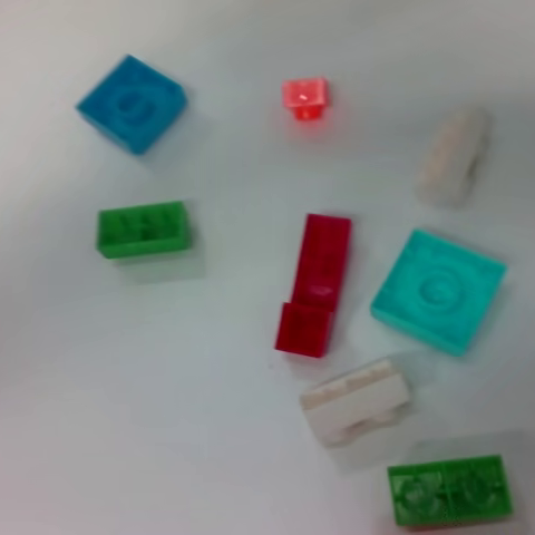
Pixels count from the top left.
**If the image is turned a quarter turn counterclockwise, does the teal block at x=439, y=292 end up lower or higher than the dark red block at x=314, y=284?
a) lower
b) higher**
b

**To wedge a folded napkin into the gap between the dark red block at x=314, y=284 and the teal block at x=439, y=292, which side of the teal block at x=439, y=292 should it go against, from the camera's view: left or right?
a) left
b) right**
a

